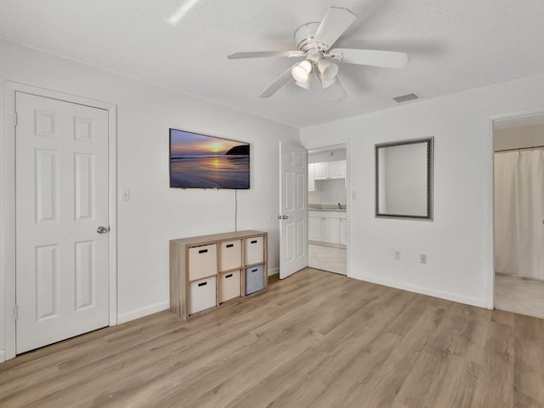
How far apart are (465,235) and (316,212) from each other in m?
3.72

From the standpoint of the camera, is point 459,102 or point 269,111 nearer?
point 459,102

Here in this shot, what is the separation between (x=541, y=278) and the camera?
138 inches

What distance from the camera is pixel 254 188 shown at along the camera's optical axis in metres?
3.88

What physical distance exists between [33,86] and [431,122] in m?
4.02

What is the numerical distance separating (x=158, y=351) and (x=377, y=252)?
2902 millimetres

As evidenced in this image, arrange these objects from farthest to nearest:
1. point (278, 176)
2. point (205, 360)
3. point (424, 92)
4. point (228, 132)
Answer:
point (278, 176), point (228, 132), point (424, 92), point (205, 360)

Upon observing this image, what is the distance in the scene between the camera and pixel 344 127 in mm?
3992

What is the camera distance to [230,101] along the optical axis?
10.9ft

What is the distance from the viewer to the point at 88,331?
246 cm

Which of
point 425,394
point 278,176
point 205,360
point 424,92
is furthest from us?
point 278,176

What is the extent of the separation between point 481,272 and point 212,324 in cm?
296

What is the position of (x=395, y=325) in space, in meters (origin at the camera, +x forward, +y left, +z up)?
(2.46, -1.20, -1.17)

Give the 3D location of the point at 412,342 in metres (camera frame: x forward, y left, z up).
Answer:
(2.16, -1.20, -1.18)

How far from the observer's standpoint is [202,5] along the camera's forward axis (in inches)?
65.1

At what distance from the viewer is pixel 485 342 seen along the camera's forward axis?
2.12 m

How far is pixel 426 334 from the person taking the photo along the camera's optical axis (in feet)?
7.47

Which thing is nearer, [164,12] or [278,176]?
[164,12]

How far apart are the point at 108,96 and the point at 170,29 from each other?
1087 millimetres

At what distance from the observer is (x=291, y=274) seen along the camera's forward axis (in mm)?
4096

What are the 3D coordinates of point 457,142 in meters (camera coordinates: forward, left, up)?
(2.96, -2.18, 0.72)

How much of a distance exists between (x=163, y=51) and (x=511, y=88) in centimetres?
341

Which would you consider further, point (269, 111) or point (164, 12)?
point (269, 111)
